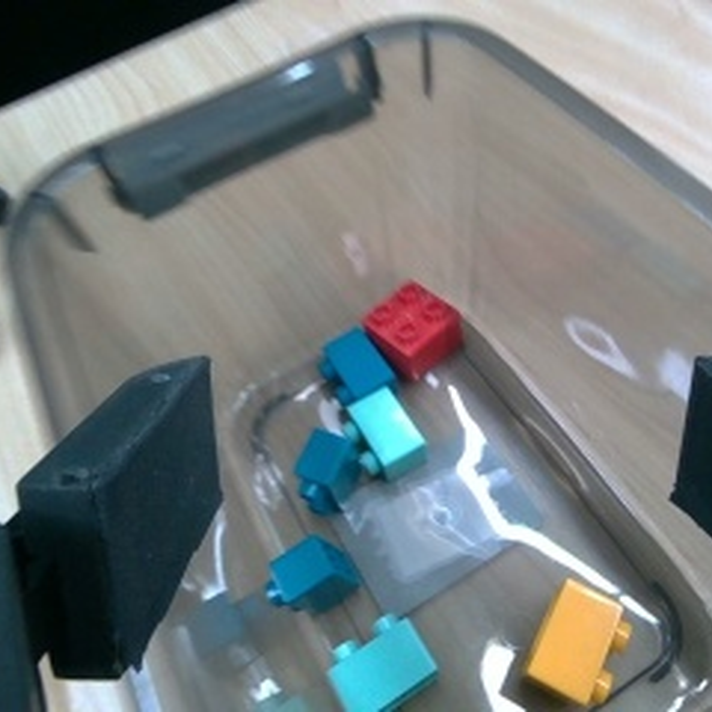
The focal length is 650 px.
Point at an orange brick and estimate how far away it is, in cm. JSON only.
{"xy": [574, 636], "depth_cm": 19.6}
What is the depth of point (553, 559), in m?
0.240
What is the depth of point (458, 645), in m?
0.227
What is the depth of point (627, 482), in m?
0.251
